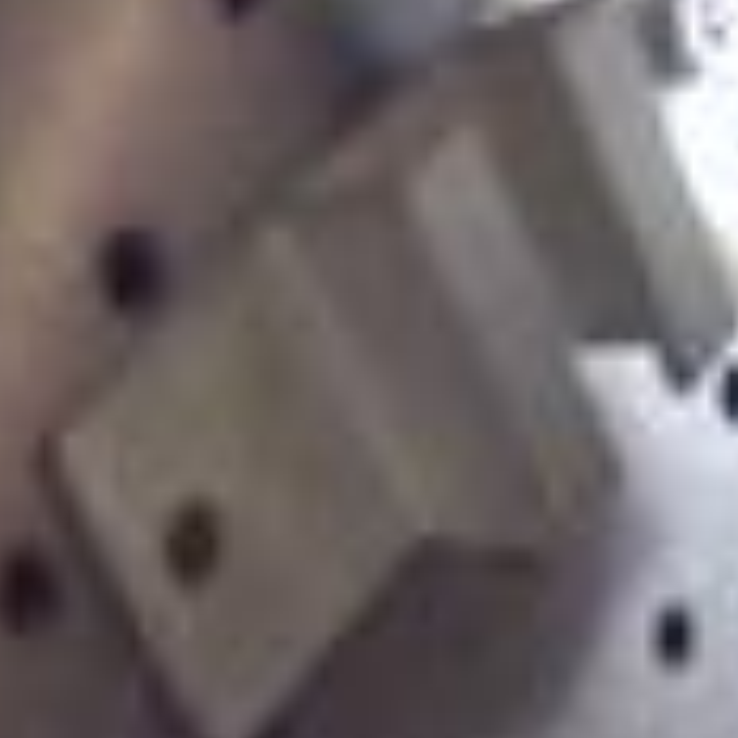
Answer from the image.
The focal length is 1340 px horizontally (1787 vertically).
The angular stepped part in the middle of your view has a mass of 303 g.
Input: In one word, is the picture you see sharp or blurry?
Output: Blurry
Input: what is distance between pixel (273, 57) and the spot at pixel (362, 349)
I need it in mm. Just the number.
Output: 24
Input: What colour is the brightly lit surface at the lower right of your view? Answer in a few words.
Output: White or pale grey.
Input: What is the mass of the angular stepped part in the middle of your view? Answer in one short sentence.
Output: The angular stepped part has a mass of 303 g.
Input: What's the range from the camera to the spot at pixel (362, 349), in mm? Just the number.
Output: 127
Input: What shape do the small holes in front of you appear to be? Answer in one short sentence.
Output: The small holes look oval.
